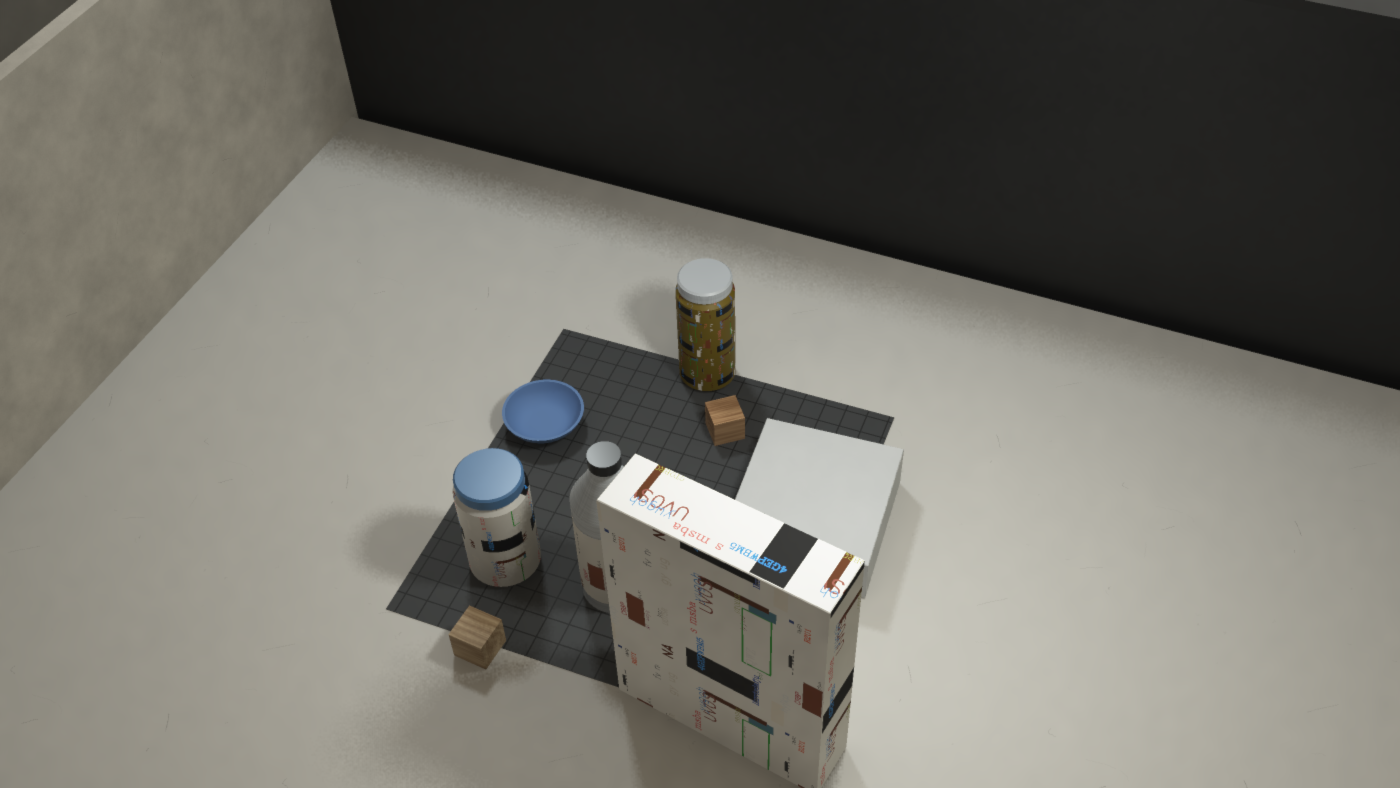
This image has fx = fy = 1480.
[INFO] distance between the box seen at x=731, y=620 and the bowl seen at x=543, y=411: 49cm
[INFO] distance between the point at x=236, y=393 and the cube seen at x=725, y=420: 54cm
[INFO] distance between the point at x=659, y=508 and the point at x=734, y=217: 72cm
[INFO] distance between the point at x=1004, y=113 and the point at x=520, y=431: 61cm
[INFO] distance between the point at x=645, y=512 and the point at x=841, y=726: 28cm
[INFO] farther one between the box seen at x=731, y=620 and the bowl seen at x=543, y=411: the bowl
